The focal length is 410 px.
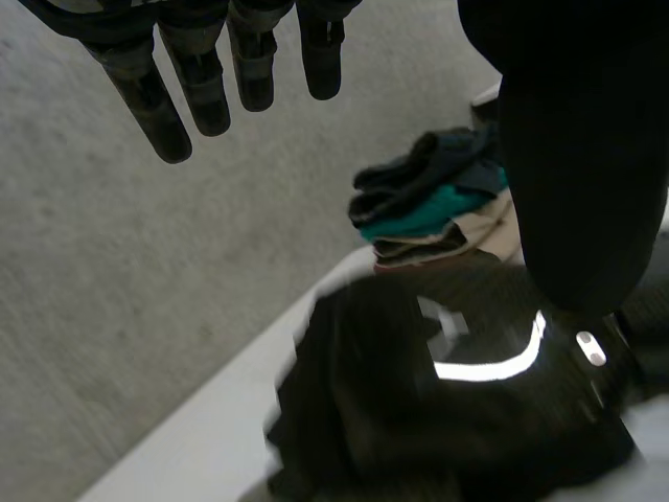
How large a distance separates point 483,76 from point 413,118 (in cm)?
72.8

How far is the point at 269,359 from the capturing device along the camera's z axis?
671 millimetres

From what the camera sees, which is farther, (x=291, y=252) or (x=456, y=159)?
(x=291, y=252)

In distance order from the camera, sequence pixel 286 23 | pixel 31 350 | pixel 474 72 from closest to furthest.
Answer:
pixel 31 350, pixel 286 23, pixel 474 72

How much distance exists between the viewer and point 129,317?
62.5 cm

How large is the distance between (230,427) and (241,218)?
397mm

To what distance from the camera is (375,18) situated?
1229 mm

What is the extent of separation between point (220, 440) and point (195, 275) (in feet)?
0.969

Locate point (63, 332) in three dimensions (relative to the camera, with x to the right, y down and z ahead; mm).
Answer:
(-375, 107, 560)

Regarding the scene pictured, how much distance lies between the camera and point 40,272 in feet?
1.805

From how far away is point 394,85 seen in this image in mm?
1260

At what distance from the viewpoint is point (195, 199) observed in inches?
28.76

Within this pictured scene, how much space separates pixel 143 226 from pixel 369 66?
823 millimetres

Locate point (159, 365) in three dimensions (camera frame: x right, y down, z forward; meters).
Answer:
(-0.280, 0.176, 0.648)

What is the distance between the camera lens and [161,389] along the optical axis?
25.45 inches

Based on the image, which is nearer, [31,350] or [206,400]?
[31,350]

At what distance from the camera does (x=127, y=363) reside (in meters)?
0.615

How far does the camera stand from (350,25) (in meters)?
1.132

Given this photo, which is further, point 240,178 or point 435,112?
point 435,112

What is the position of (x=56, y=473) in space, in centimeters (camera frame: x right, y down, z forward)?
(-36.7, 28.8, 53.6)

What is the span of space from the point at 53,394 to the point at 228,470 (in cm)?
27.6

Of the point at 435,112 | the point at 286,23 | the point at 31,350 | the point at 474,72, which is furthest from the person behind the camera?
the point at 474,72

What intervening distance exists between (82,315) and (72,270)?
6.5 cm
